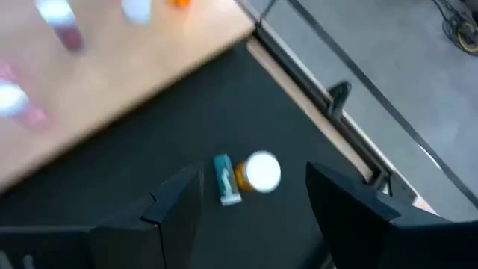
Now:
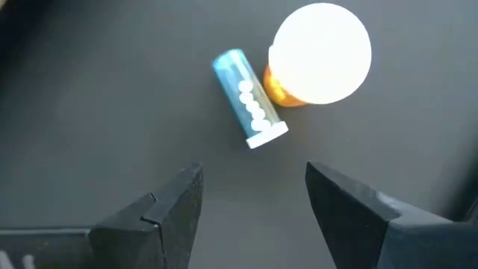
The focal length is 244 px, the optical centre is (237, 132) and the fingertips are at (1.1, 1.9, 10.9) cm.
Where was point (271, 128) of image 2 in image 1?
[235, 197]
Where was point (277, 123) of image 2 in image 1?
[237, 195]
